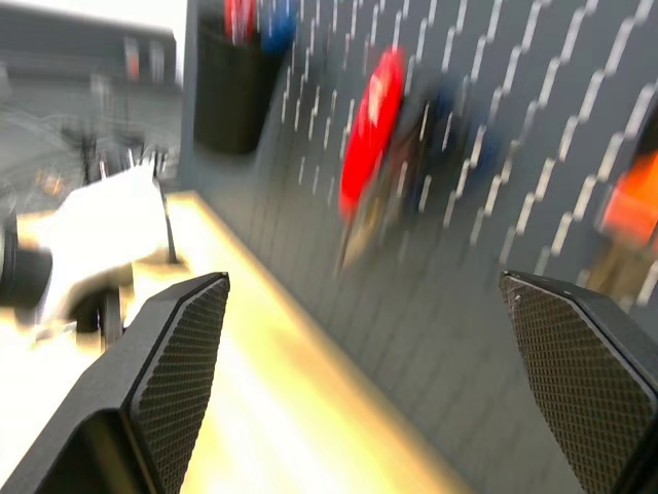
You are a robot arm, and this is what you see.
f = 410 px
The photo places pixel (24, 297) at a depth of 212 millimetres.
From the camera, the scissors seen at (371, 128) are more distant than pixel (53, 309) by 53 millimetres.
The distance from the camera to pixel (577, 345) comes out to 74 millimetres.
